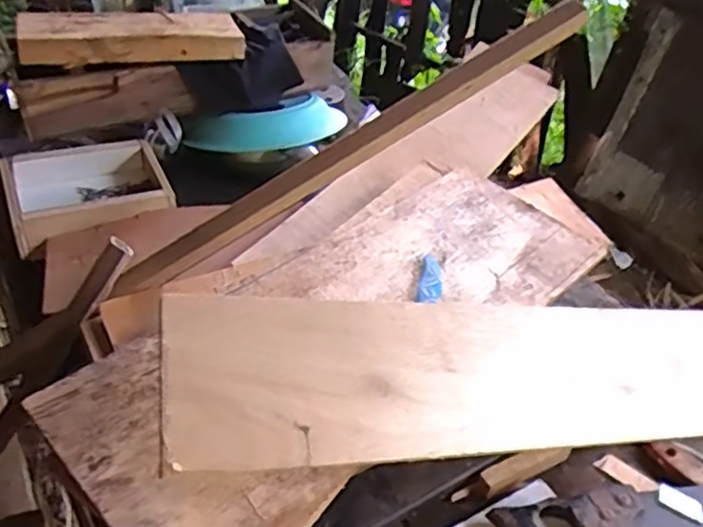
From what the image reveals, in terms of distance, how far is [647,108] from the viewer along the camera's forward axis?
239.1 cm

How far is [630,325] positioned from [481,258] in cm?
16.1

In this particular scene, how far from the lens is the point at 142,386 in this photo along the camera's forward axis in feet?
1.74

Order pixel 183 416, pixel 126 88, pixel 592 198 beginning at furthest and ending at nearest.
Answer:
pixel 592 198, pixel 126 88, pixel 183 416

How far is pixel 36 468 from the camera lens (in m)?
1.59

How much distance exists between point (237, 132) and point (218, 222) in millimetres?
260

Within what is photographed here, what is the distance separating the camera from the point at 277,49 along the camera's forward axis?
0.88m

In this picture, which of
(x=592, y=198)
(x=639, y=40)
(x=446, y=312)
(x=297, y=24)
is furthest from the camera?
(x=592, y=198)

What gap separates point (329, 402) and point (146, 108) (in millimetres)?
521

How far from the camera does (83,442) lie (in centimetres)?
48.4

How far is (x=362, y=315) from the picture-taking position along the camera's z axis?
0.55 meters

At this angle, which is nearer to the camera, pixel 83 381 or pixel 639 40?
pixel 83 381

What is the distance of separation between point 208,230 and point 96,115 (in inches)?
11.92

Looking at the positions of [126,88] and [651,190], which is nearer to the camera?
[126,88]

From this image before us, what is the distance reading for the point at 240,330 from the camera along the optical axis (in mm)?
499

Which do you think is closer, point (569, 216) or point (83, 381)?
point (83, 381)

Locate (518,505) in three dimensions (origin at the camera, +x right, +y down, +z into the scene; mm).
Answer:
(140, 203, 566)

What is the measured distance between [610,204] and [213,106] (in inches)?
80.01

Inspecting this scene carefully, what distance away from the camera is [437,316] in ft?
1.89

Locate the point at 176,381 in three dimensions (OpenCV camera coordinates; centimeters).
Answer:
(-11.9, 8.0, 46.0)

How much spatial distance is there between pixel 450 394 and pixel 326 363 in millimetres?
109

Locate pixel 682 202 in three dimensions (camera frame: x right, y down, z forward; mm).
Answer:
(1201, -221, 2381)

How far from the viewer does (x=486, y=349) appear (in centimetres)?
57.8
